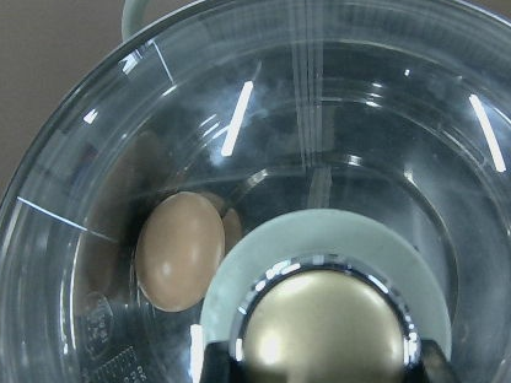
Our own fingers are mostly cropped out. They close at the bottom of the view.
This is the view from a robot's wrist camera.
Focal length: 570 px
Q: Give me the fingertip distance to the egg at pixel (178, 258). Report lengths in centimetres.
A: 12.4 cm
